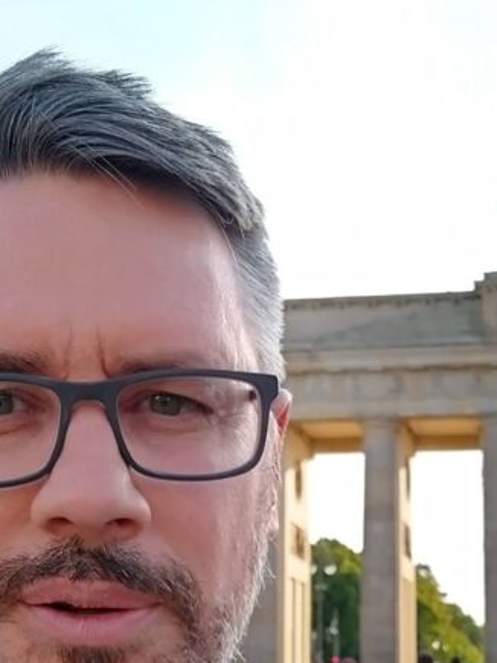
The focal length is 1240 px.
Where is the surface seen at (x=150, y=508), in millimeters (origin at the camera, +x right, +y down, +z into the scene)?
(-110, 196, 1366)

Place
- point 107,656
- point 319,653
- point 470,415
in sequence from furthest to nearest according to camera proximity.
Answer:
point 319,653 → point 470,415 → point 107,656

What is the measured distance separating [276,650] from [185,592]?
38.6m

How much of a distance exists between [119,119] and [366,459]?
3895 cm

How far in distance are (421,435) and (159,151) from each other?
4343cm

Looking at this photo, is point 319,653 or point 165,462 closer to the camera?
point 165,462

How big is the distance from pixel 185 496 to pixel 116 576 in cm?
13

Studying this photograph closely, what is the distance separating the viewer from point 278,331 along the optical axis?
1713mm

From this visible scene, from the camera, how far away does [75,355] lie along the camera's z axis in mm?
1408

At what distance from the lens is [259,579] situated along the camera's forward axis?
1.55m

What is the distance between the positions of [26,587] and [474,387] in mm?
39794

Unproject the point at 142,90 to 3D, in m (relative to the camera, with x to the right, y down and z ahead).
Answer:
(-0.14, -0.30, 1.64)

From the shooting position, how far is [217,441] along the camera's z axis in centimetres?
145

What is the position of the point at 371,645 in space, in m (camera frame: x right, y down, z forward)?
(3.85, 9.80, 37.81)

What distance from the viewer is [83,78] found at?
5.24 feet

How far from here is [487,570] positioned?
39.0m

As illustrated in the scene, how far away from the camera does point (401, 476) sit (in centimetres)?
4114

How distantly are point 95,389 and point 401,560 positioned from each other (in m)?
39.9

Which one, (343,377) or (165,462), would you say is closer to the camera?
(165,462)

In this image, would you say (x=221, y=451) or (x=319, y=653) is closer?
(x=221, y=451)

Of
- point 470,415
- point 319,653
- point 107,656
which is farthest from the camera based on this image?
point 319,653

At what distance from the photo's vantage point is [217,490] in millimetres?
1428

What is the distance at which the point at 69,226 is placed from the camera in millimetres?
1477
